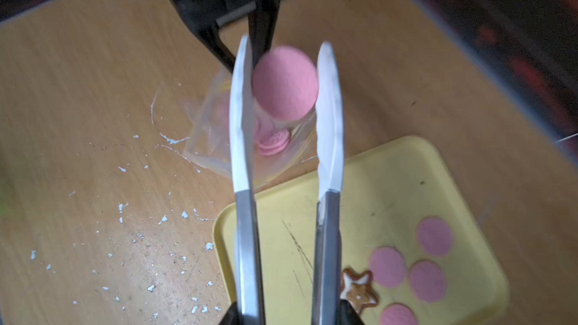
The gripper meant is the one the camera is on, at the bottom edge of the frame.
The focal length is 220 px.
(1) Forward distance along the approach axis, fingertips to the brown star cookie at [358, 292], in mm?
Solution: Estimated 120 mm.
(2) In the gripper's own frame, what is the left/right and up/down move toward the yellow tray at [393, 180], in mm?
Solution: You'd move 142 mm right and 40 mm down.
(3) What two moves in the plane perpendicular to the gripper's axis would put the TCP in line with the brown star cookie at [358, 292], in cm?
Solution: Move 8.5 cm right and 13.3 cm down.
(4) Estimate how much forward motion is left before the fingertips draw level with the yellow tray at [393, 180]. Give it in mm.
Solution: It's 207 mm.
